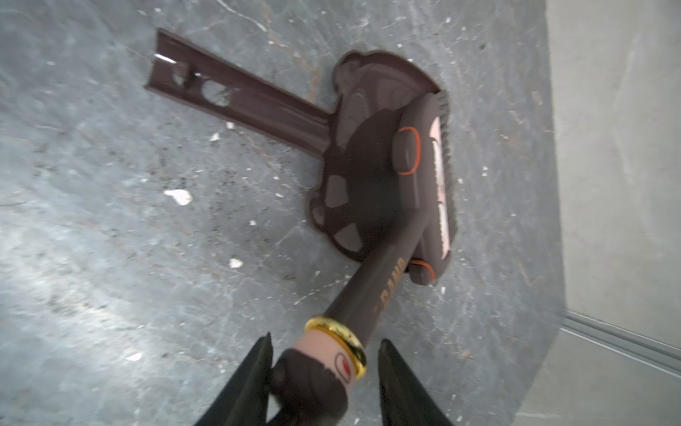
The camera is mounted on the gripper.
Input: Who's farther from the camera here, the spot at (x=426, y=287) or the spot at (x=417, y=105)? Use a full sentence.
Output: Of the spot at (x=426, y=287) and the spot at (x=417, y=105), the more remote from the camera is the spot at (x=426, y=287).
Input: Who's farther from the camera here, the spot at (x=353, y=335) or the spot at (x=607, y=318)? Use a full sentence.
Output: Of the spot at (x=353, y=335) and the spot at (x=607, y=318), the more remote from the camera is the spot at (x=607, y=318).
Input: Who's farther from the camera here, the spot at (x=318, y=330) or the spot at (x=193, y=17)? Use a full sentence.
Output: Of the spot at (x=318, y=330) and the spot at (x=193, y=17), the more remote from the camera is the spot at (x=193, y=17).
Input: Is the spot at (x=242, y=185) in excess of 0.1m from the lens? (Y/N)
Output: Y.
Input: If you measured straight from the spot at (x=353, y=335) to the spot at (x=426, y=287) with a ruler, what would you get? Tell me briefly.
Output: Straight-line distance, the spot at (x=353, y=335) to the spot at (x=426, y=287): 0.209m.
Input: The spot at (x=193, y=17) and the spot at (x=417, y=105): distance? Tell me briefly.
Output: Straight-line distance, the spot at (x=193, y=17) to the spot at (x=417, y=105): 0.151m.
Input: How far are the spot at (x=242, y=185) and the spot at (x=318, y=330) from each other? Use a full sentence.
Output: The vector from the spot at (x=242, y=185) to the spot at (x=318, y=330) has a length of 0.103m.
